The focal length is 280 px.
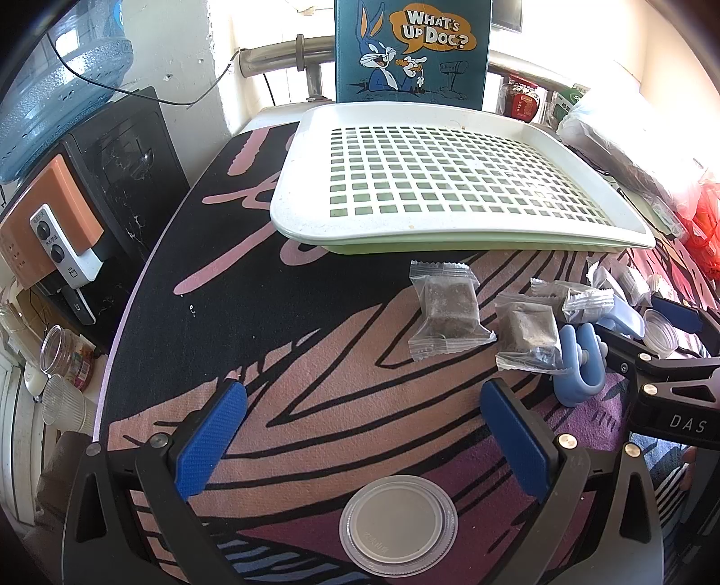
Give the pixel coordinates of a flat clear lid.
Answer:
(398,531)

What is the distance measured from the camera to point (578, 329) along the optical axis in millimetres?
111

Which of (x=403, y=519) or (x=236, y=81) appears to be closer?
(x=403, y=519)

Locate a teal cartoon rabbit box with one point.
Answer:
[409, 49]

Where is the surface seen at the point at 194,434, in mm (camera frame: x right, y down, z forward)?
(-52, 41, 67)

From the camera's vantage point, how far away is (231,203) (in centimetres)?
19.7

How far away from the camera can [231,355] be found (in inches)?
4.77

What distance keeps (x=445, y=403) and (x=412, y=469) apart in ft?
0.10

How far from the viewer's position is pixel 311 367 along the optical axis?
119mm

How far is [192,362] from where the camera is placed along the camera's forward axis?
0.12 m

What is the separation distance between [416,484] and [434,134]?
31.6 cm

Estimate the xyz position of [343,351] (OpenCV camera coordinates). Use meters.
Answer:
(-0.008, 0.023, 0.124)

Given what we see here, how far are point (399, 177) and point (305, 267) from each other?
10.5 cm

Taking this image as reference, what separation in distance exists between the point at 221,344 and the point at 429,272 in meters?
0.11

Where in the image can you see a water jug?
[58,80]

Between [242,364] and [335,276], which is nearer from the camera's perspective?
[242,364]

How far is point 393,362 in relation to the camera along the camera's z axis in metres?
0.12

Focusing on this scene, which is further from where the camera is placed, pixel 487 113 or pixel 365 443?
pixel 487 113

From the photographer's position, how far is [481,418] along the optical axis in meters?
0.10

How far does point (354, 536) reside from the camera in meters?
0.07
